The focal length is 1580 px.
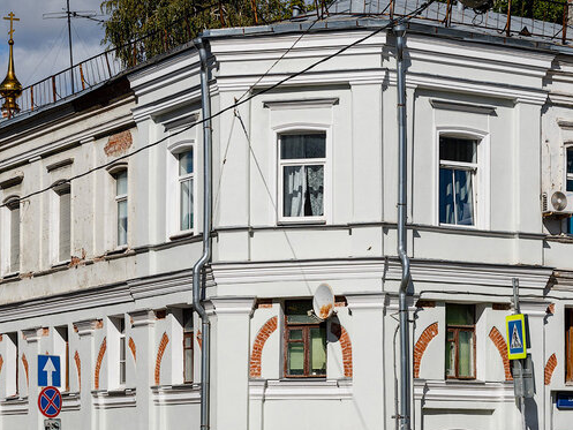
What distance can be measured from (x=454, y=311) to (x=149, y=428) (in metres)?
7.09

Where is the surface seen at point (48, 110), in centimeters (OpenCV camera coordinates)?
(-581, -257, 3897)

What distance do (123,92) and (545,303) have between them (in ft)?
34.9

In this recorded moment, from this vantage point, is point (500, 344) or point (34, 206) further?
point (34, 206)

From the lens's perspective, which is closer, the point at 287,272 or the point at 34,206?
the point at 287,272

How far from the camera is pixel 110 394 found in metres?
35.8

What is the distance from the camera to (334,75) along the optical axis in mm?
30908

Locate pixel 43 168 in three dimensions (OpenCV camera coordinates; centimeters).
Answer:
(-613, -116, 4015)

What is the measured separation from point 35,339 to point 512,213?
45.1 ft

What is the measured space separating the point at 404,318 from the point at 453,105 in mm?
4507

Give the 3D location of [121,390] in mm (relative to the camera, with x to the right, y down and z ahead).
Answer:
(-3672, 3907, 35330)

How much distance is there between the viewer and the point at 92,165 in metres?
37.5

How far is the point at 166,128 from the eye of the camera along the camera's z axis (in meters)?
34.2

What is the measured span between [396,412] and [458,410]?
1.62 m

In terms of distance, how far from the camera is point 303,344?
3111 centimetres

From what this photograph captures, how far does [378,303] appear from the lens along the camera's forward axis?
30326 millimetres

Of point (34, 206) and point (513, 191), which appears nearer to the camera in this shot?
point (513, 191)

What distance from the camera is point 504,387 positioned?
103 ft

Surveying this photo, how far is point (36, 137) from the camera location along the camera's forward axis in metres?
40.4

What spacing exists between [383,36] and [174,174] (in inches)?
234

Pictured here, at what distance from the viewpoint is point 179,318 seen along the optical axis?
33.3 m
